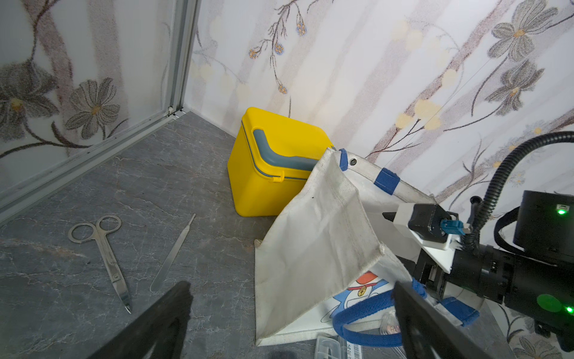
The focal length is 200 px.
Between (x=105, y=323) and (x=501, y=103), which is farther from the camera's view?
(x=501, y=103)

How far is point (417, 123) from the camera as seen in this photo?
501 mm

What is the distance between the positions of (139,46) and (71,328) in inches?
16.50

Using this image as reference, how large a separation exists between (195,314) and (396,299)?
27.7 cm

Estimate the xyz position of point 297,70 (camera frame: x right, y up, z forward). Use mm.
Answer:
(13, 236, 474)

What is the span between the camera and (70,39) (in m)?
0.28

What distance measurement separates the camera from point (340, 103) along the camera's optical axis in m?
0.50

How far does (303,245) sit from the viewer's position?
0.28 m

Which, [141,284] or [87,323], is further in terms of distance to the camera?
[141,284]

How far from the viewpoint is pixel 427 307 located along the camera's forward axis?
7.2cm

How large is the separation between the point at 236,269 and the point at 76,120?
352 millimetres

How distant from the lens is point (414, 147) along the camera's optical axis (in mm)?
535

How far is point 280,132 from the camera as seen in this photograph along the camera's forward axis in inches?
14.86

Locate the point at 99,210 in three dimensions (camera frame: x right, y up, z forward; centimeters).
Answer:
(-27.4, -4.4, 28.5)

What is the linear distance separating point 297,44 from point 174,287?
487mm

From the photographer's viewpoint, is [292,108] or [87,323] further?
[292,108]

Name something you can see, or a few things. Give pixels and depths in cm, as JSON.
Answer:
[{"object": "thin metal blade", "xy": [173, 251], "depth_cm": 29.9}, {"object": "canvas bag", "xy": [317, 245], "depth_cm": 24.9}, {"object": "yellow plastic box", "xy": [273, 173], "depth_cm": 32.5}]

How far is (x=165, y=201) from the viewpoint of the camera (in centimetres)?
34.1
